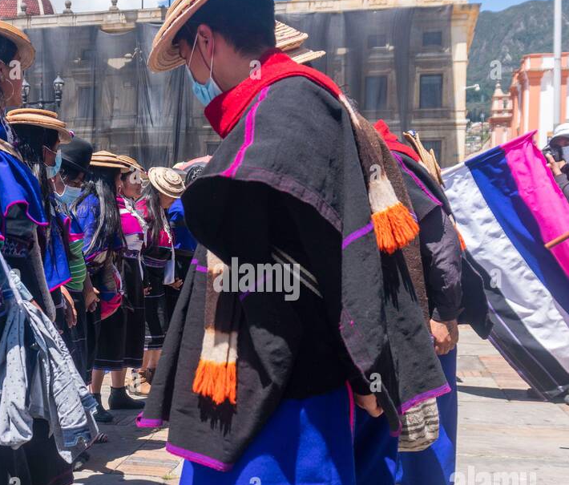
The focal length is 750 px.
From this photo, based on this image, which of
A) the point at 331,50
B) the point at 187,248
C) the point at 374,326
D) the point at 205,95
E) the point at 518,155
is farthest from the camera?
the point at 331,50

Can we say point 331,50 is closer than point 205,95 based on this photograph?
No

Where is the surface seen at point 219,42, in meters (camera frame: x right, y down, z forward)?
(-0.16, -0.49, 1.90)

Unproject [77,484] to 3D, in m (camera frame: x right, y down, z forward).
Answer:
(-1.17, 1.36, 4.04)

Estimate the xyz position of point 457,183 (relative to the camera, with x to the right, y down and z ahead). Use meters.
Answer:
(1.30, -0.43, 5.76)

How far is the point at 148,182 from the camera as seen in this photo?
6.43m

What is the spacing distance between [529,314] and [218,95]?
4.54 meters

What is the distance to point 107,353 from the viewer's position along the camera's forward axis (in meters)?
5.56

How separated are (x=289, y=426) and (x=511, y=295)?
14.9 ft

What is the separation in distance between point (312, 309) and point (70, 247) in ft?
8.51

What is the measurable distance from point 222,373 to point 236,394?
0.06 m

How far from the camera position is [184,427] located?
69.7 inches

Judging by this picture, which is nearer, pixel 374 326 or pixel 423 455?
pixel 374 326

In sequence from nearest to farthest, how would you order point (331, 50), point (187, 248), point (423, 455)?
point (423, 455) < point (187, 248) < point (331, 50)

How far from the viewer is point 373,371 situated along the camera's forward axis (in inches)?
67.6

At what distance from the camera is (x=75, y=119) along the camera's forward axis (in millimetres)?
34014

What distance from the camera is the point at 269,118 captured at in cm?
169

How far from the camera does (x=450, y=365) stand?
127 inches

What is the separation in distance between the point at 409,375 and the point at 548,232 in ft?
13.6

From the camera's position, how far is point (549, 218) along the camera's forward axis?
18.3ft

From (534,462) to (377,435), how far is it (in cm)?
279

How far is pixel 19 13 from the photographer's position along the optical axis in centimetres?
5744

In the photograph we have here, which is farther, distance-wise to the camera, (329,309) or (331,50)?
(331,50)
